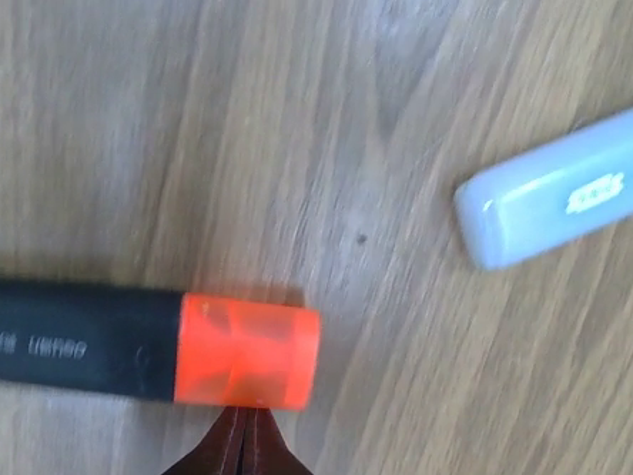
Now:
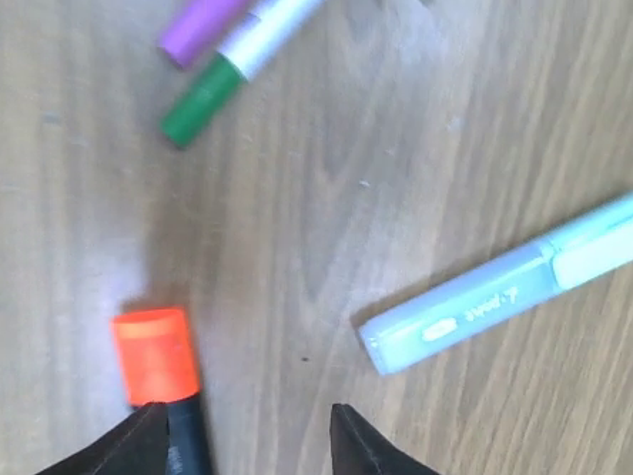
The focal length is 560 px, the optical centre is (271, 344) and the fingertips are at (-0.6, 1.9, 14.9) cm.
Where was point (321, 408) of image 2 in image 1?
[378, 323]
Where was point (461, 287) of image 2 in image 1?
out of view
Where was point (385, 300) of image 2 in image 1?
[498, 150]
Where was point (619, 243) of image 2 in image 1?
out of view
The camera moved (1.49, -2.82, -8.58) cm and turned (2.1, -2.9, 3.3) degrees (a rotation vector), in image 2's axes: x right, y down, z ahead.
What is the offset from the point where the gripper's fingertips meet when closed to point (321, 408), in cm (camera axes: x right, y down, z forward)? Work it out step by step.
In image 1: (378, 323)
Lens distortion: small
Without the rotation = (378, 323) rotated by (-2.1, 2.9, -3.3) degrees = (407, 336)
Parallax in x = 407 - 321 = 86 px
Pixels from centre = 407 - 271 = 136 px
Depth = (focal length * move right - pixels from centre * move ahead) / parallax = (560 * 1.49 - 136 * (-8.58)) / 86 = (834.4 - (-1166.88)) / 86 = 2001.28 / 86 = 23.3 cm
Right of the camera = (x - centre x) * depth / focal length = (321 - 271) * 23.3 / 560 = 2.1 cm
Down from the camera = (y - centre y) * depth / focal length = (408 - 344) * 23.3 / 560 = 2.7 cm
From the fingertips = (right, down, depth) - fingertips = (2.1, 2.7, 23.3) - (-0.6, 1.9, 14.9) = (2.7, 0.8, 8.4) cm
If I closed now, would that point be between the fingertips? no
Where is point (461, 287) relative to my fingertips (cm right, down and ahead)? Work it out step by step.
In image 1: out of view, so can't triangulate
Depth by eye ≈ 20.6 cm
Right of the camera = (x - centre x) * depth / focal length = (461 - 271) * 20.6 / 560 = 7.0 cm
Down from the camera = (y - centre y) * depth / focal length = (287 - 344) * 20.6 / 560 = -2.1 cm
From the fingertips = (right, down, depth) - fingertips = (7.0, -2.1, 20.6) - (-0.6, 1.9, 14.9) = (7.6, -4.0, 5.7) cm
If I closed now, would that point be between the fingertips? no
